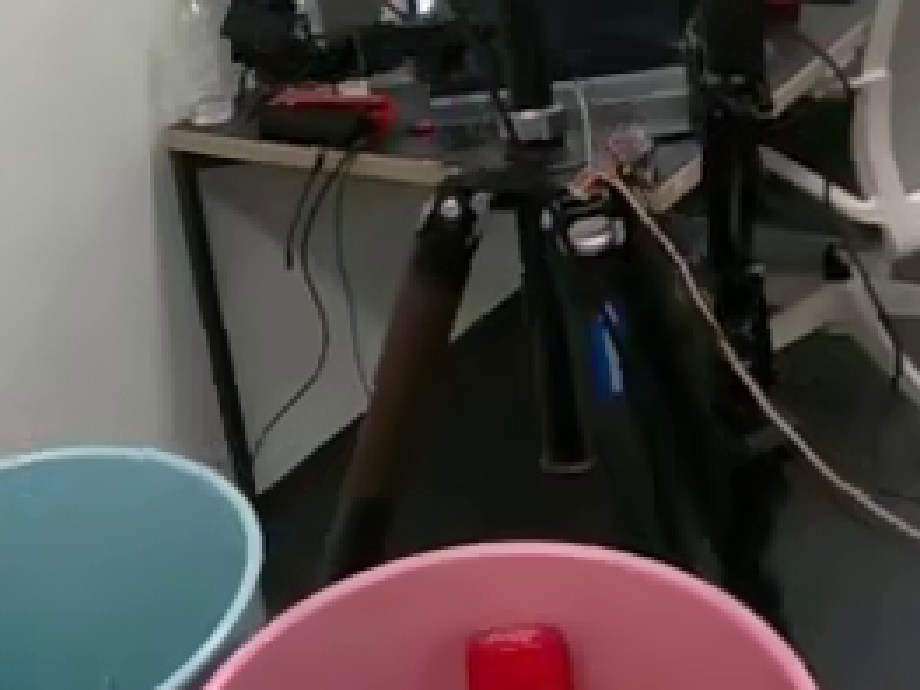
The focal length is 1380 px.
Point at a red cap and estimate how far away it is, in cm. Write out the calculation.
Pixel: (508, 677)
Edges: (470, 683), (572, 673)
Size in pixels = sqrt((572 - 470)^2 + (683 - 673)^2) = 102 px
Physical size ≈ 2.9 cm
Distance from the camera = focal length * physical size / size in pixels = 1380 * 2.9 / 102 = 39.2 cm
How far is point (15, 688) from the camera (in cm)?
51.8
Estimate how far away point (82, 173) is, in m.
1.908
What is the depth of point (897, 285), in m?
2.524
